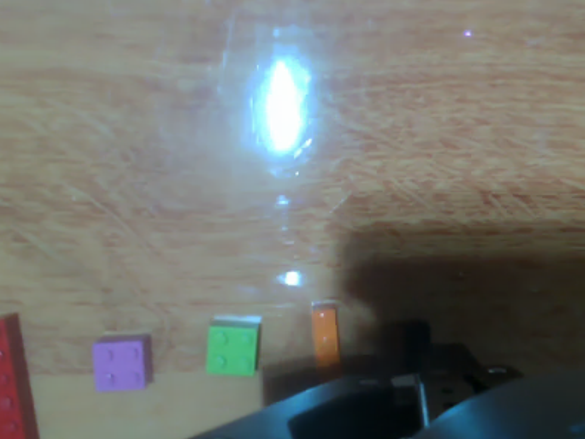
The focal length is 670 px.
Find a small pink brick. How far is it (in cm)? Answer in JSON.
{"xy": [120, 351], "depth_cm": 22.1}
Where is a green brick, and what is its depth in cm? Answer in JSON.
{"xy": [232, 337], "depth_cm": 22.4}
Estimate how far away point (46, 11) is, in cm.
22.3
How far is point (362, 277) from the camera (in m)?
0.23
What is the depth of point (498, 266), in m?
0.23
